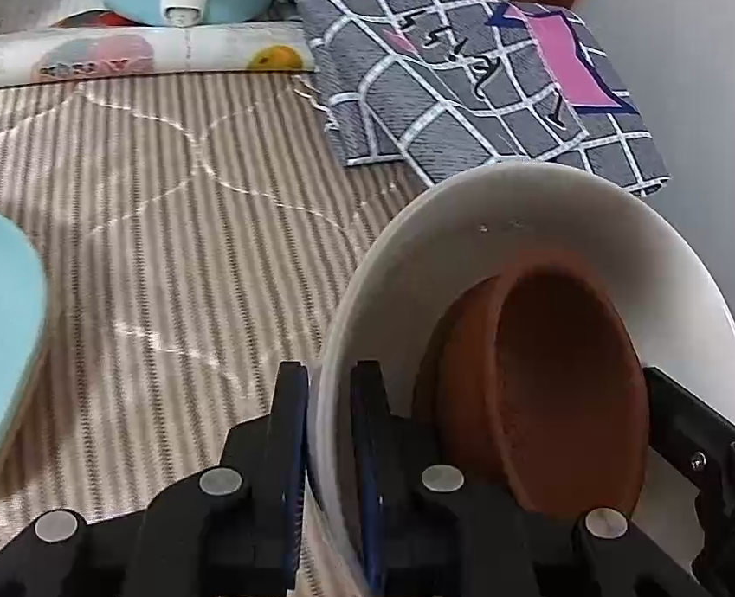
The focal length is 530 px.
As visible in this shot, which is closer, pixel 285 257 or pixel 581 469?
pixel 581 469

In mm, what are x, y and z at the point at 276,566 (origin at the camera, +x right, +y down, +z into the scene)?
(-12, 38, 67)

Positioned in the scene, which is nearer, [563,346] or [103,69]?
[563,346]

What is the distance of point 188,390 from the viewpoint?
22.1 centimetres

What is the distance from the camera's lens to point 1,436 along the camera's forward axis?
0.152 m

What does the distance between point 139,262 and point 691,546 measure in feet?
0.823

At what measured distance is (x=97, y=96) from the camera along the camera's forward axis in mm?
284

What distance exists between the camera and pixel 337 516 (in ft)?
0.273

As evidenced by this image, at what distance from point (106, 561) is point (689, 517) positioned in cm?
13.9

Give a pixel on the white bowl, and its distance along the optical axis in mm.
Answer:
(552, 229), 134 mm

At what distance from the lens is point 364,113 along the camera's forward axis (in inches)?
12.07

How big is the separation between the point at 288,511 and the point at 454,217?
0.236 ft

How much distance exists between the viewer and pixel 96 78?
290 mm

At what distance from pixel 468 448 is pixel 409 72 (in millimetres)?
239

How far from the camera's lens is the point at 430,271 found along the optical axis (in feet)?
0.401

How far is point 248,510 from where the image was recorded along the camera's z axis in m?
0.076

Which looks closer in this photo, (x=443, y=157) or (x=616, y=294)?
(x=616, y=294)

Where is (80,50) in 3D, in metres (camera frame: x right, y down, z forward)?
(-0.176, -0.150, 0.265)
